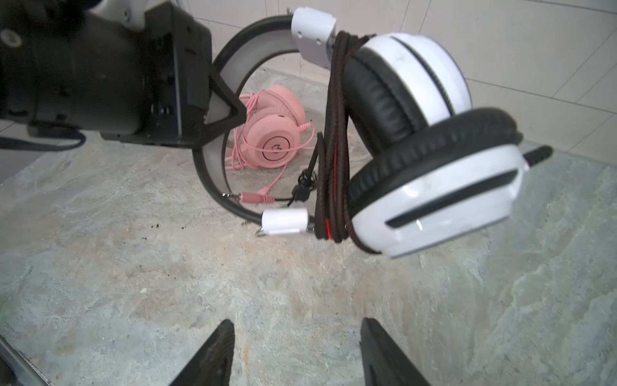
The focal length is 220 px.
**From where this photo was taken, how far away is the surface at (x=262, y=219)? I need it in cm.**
Maybe 15.4 cm.

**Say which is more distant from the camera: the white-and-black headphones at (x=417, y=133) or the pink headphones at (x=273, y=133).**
Farther: the pink headphones

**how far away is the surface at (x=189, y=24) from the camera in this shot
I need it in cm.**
Estimated at 11.9 cm.

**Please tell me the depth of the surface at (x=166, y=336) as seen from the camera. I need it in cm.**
Close to 29.1 cm.

